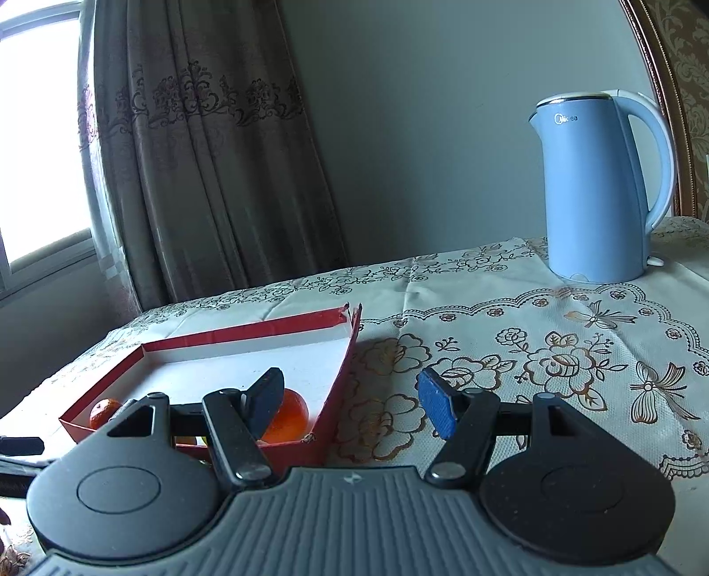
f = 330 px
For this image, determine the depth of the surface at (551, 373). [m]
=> approximately 0.216m
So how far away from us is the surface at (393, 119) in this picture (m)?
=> approximately 1.067m
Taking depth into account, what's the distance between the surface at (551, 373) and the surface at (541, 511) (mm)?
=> approximately 214mm
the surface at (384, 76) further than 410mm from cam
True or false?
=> true
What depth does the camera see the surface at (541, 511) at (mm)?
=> approximately 41mm
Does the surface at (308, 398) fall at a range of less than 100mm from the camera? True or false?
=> false
